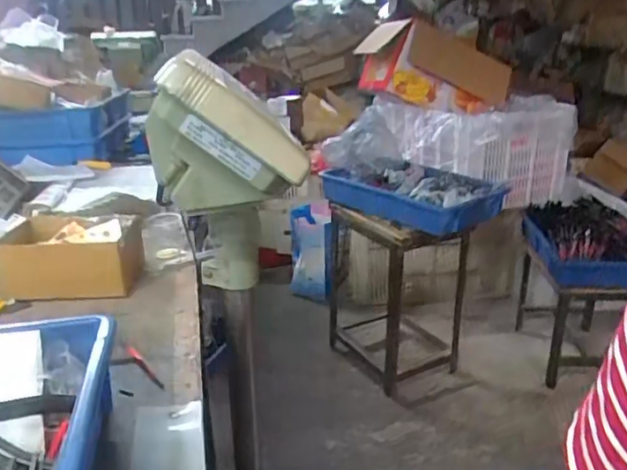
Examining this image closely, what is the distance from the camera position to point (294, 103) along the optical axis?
280.3 centimetres

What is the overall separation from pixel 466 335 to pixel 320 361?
462 mm

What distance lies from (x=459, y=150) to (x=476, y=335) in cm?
56.2

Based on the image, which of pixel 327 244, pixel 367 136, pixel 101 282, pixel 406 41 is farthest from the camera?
pixel 327 244

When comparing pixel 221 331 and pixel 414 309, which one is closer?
pixel 221 331

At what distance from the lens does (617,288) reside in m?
1.429

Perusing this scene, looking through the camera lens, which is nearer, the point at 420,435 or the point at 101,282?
the point at 101,282

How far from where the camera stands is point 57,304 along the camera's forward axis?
0.676 metres

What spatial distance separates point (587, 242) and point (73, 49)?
1.485m

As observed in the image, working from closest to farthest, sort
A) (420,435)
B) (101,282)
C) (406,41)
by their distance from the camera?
(101,282) → (420,435) → (406,41)

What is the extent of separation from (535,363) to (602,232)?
0.445 meters

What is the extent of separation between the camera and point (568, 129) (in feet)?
5.764

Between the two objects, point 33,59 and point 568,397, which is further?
point 33,59

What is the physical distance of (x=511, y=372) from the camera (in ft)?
5.296

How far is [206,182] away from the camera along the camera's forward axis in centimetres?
52.7

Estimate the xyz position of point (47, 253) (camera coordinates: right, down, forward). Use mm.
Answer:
(-295, 21, 640)

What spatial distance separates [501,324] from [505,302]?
76 mm

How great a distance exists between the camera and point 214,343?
1.649m

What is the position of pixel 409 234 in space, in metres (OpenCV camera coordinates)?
(0.218, -0.002, 1.319)

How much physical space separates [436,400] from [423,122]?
0.816 m

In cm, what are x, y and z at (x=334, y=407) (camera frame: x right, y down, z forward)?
(5.3, 43.5, 145.7)

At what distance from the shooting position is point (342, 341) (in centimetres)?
176.0

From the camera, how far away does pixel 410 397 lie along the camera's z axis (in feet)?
4.986
